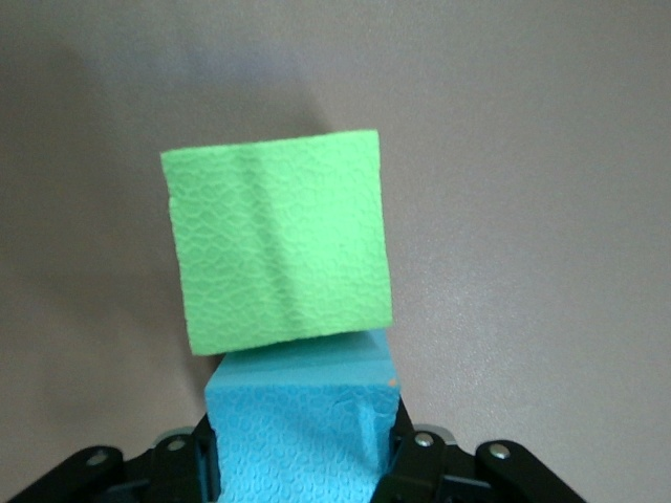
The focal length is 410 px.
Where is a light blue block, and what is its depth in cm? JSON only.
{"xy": [301, 411], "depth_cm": 11.5}
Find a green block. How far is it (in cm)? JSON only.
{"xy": [278, 230], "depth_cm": 11.8}
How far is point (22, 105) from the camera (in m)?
0.166
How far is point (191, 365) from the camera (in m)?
0.186
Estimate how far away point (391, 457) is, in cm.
11.6
